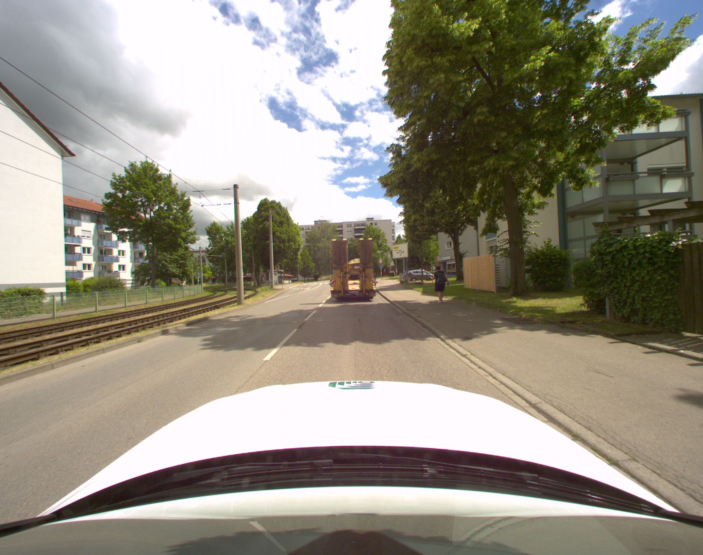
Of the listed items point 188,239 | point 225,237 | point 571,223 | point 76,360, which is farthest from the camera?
point 225,237

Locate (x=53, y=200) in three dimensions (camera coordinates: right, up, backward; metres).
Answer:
(-22.43, 5.73, -20.98)

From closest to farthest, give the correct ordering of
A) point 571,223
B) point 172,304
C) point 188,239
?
point 571,223 < point 172,304 < point 188,239

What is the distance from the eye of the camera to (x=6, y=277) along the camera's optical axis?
1799cm

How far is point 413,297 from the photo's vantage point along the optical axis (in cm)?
1612

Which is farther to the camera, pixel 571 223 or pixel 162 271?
pixel 162 271

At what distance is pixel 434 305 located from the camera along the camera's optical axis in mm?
11993

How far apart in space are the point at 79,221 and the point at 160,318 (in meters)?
47.8

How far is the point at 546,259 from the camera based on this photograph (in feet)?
41.5

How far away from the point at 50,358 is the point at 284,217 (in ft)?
142

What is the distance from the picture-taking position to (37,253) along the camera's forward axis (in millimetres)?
19823

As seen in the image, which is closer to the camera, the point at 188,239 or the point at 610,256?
the point at 610,256

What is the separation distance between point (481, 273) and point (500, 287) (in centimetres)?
140

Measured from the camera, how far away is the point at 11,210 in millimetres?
18334

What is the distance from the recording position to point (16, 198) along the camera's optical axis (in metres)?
18.7

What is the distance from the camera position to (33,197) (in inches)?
772

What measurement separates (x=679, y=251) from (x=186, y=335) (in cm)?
1103

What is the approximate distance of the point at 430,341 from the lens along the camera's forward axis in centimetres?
639

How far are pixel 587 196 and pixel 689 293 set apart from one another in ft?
34.1

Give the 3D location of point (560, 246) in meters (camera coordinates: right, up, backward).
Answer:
(9.83, 1.43, -13.52)

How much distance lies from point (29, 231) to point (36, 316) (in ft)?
39.3

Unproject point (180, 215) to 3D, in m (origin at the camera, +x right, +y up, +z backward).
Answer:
(-20.74, 7.47, -34.15)
